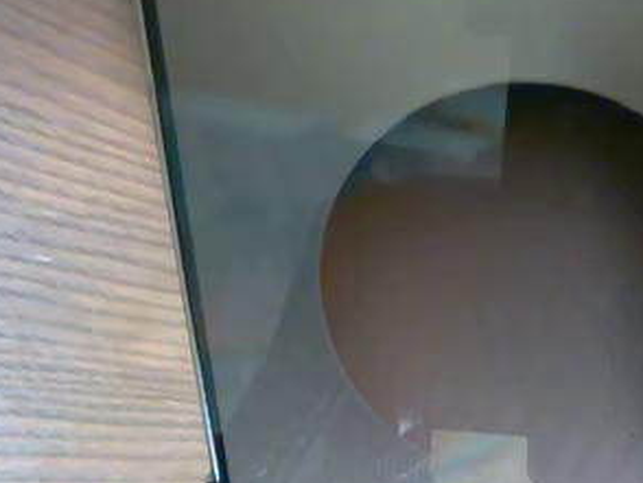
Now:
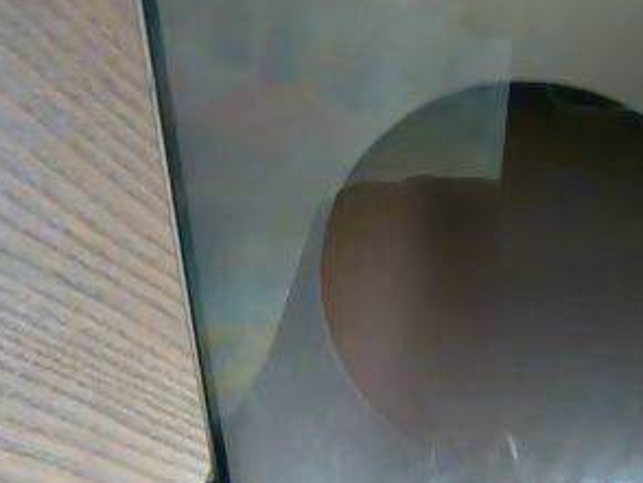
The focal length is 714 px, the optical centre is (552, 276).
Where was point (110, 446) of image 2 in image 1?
[63, 444]
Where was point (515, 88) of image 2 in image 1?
moved
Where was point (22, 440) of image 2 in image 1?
out of view
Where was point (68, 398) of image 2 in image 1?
out of view
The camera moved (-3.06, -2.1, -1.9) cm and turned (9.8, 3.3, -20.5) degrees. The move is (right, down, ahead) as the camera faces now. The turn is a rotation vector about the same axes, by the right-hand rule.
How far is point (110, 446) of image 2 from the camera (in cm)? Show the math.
Match in image 1: (63, 444)
Lens distortion: too large to triangulate
Estimated depth ≈ 18.5 cm
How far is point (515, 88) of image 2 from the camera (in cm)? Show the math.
Match in image 1: it moved, so can't triangulate
Estimated depth ≈ 7.5 cm
